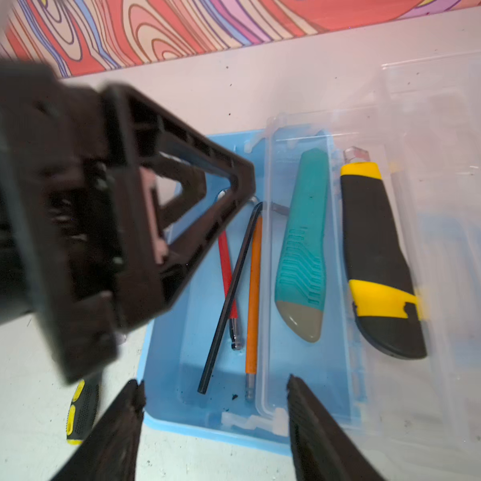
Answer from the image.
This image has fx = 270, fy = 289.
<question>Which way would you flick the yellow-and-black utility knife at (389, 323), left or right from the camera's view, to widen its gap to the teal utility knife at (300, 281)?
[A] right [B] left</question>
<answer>A</answer>
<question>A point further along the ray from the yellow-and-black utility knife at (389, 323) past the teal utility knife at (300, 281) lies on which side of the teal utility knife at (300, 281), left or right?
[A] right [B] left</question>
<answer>B</answer>
